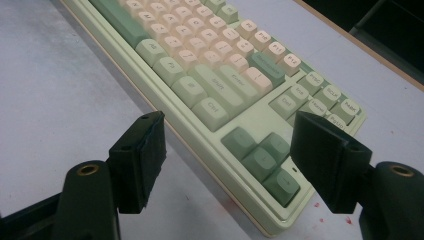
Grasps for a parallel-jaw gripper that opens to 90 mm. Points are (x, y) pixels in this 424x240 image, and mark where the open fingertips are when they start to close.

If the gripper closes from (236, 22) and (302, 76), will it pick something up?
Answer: No

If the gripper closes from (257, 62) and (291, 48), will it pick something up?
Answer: Yes

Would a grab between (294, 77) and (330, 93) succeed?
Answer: No

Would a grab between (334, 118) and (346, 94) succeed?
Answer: Yes

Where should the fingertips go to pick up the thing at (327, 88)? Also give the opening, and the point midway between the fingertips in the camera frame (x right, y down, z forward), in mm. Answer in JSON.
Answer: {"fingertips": [[315, 111], [349, 90]], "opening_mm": 66, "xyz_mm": [111, -18, 196]}

